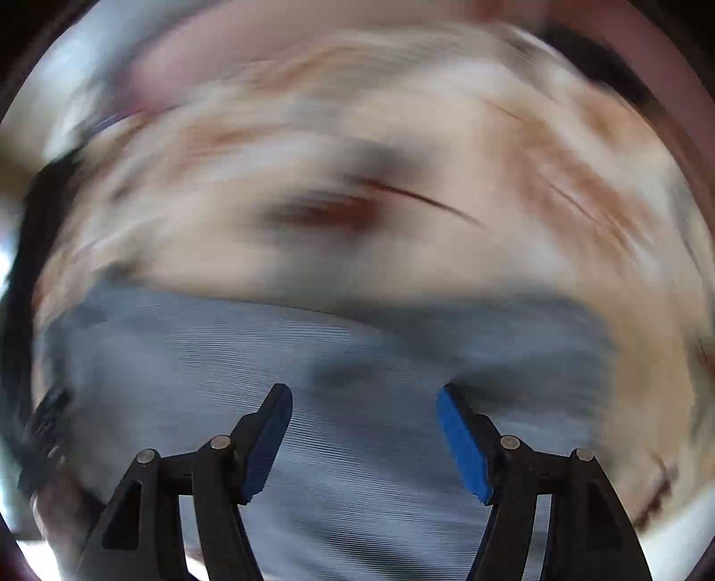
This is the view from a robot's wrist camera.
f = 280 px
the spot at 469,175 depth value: 16.2 centimeters
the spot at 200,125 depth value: 24.9 centimeters
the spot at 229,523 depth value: 4.1 centimeters
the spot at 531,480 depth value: 5.3 centimeters
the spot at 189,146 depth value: 23.8 centimeters
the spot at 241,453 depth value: 7.0 centimeters
